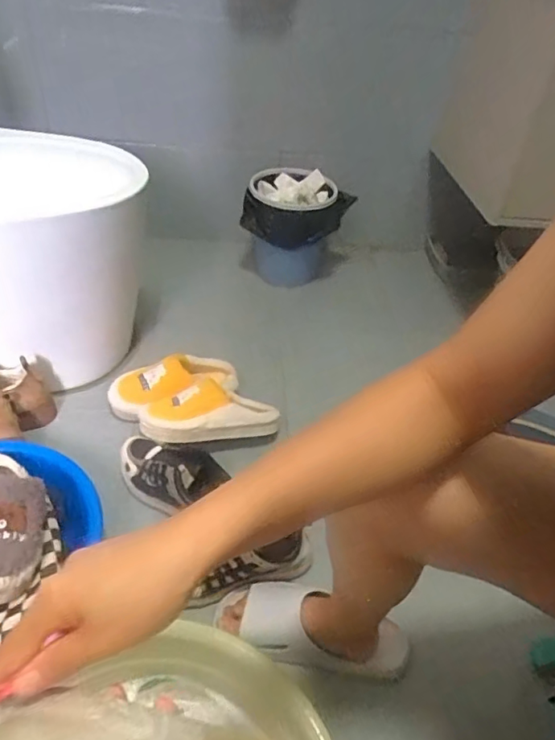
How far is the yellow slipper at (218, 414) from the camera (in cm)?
97.9
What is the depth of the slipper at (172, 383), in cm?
103.3
